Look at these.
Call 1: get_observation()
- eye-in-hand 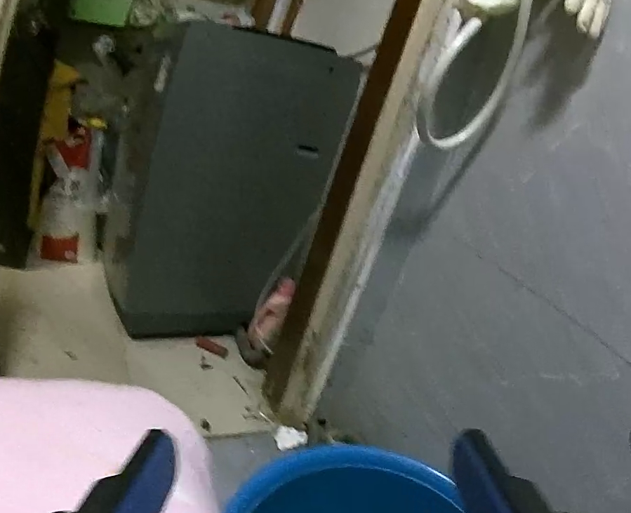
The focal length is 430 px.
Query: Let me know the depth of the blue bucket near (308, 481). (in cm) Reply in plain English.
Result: Depth: 36.1 centimetres.
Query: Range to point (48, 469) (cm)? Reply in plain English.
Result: The depth is 17.4 centimetres.
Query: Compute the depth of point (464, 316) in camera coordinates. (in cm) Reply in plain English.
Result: 75.6 centimetres.
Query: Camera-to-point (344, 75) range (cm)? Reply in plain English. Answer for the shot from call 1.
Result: I'd say 109.4 centimetres.
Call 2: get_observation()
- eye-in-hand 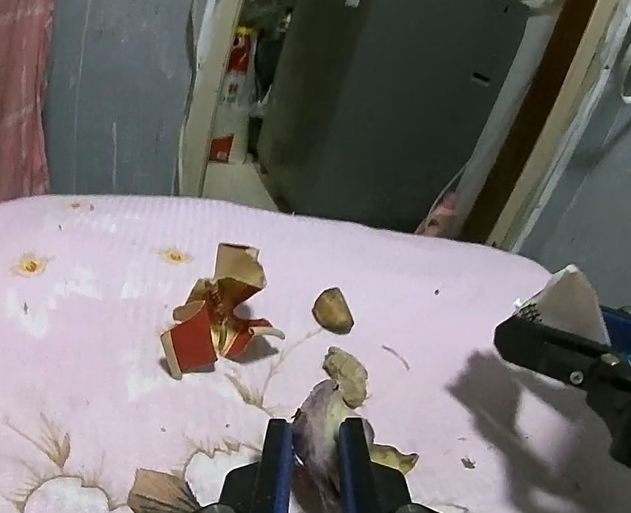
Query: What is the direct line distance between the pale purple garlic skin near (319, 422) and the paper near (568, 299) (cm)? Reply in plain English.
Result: They're about 9.8 centimetres apart.
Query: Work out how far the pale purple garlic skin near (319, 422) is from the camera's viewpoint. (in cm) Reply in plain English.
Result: Estimated at 12.0 centimetres.
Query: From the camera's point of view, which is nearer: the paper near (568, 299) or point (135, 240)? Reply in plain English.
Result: It looks like the paper near (568, 299) is nearer.
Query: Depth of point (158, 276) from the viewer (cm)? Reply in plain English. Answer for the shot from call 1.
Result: That's 106.7 centimetres.
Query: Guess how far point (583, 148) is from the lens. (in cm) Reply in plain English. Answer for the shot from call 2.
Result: It's about 81.1 centimetres away.
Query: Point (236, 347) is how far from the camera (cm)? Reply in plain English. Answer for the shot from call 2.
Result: That's 16.3 centimetres.
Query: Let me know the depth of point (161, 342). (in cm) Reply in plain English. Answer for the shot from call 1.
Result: I'd say 114.5 centimetres.
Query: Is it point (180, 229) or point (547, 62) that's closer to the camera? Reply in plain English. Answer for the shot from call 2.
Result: Point (180, 229).
